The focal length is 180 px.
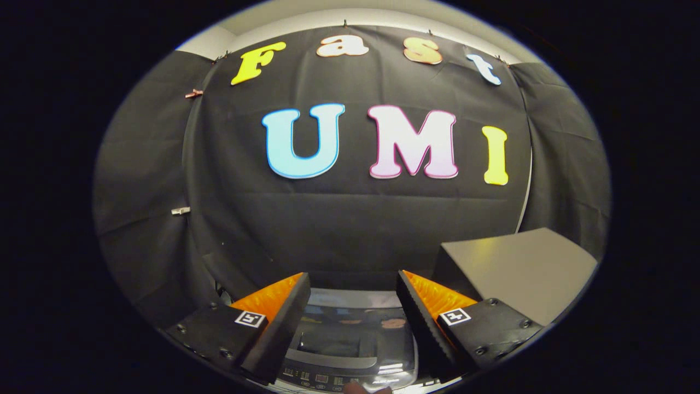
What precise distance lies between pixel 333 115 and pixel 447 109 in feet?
1.508

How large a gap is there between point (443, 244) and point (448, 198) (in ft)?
1.276

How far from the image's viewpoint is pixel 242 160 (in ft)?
2.039

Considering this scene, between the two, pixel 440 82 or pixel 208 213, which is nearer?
pixel 440 82

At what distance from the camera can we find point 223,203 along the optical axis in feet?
2.174

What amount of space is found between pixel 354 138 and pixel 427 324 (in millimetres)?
641

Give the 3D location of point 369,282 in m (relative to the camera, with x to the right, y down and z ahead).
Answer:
(0.064, 0.395, 0.728)

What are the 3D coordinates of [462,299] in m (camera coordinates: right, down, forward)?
(0.069, 0.070, 0.084)

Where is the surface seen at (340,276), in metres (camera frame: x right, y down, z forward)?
(-0.064, 0.358, 0.724)

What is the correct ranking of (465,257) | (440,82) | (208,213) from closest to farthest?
1. (465,257)
2. (440,82)
3. (208,213)

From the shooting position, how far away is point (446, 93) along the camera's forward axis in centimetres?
54.1

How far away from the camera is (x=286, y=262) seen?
0.717 metres

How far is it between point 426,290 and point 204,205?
38.66 inches

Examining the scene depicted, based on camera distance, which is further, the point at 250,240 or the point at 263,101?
the point at 250,240

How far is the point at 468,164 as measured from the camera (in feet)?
2.005

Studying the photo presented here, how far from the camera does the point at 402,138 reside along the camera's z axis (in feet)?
1.974

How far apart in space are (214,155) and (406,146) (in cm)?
84.2

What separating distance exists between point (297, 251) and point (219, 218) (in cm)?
43.6

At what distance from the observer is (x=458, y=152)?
60.4 centimetres

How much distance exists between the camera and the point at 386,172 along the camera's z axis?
2.075 ft

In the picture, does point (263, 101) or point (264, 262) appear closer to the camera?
point (263, 101)

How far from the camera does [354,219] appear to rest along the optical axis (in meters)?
0.668

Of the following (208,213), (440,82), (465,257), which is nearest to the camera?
(465,257)
